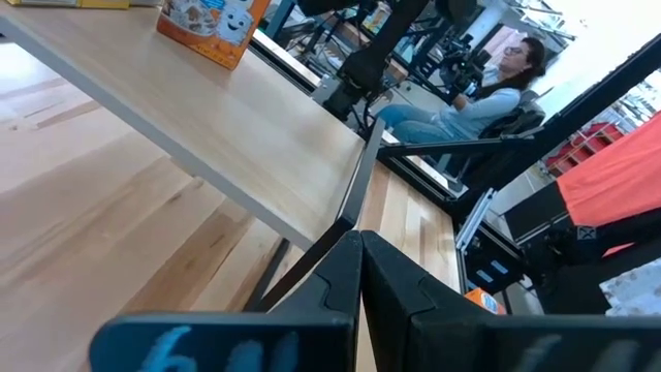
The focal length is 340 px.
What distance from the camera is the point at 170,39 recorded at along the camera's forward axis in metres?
0.291

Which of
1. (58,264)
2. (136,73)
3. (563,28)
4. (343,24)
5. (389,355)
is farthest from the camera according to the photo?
(563,28)

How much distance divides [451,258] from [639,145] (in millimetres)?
3267

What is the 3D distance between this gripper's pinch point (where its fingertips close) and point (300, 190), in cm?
15.1

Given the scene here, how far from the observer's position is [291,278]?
24.8cm

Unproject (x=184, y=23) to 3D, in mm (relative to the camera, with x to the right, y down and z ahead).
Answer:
(-128, -143, 287)

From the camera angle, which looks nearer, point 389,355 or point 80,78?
point 389,355

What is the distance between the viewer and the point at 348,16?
1.658 meters

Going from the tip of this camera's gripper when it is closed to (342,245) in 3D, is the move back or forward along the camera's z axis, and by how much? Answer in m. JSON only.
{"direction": "back", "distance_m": 0.018}

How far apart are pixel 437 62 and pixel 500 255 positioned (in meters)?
1.802

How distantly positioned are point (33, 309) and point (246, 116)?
0.681ft

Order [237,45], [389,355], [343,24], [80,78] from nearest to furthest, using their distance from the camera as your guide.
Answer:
1. [389,355]
2. [80,78]
3. [237,45]
4. [343,24]

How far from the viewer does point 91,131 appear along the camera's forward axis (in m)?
0.361

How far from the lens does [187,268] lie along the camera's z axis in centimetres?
32.2

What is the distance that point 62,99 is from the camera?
36.7 cm

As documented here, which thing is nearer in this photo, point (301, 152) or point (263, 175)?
point (263, 175)

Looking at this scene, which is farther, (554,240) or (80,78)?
(554,240)

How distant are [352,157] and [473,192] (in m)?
0.486

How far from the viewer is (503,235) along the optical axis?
0.823 meters

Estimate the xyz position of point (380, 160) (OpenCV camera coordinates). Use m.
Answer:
(0.106, -0.063, 0.748)

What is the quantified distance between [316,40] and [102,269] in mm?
2937

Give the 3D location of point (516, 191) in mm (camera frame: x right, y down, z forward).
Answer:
(2106, 31, 3806)

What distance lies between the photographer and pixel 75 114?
0.363 meters

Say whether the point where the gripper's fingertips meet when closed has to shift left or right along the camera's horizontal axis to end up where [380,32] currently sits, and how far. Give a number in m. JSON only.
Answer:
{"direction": "right", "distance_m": 0.076}

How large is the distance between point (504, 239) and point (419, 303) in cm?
85.0

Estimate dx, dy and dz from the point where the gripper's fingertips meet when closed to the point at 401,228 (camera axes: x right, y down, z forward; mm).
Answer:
(113, 53, 496)

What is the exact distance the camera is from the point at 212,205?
0.391m
